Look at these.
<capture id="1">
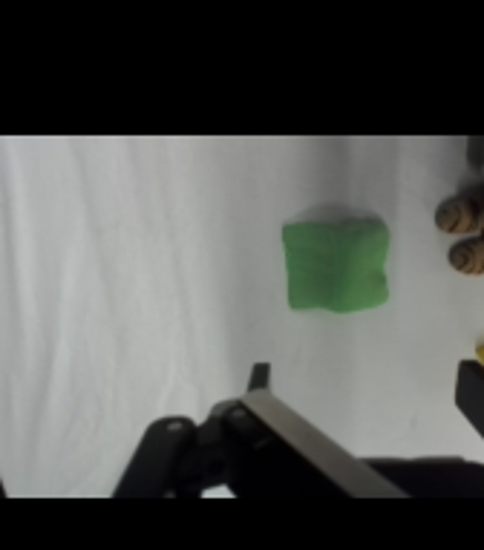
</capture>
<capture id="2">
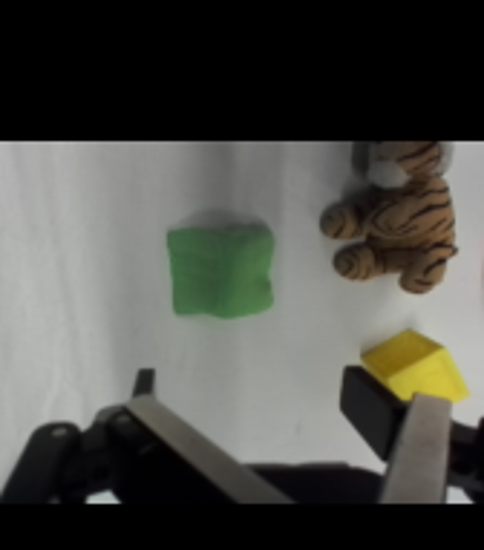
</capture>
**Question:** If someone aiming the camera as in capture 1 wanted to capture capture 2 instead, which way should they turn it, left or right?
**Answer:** Right

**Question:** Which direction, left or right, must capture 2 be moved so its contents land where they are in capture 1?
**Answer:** Right

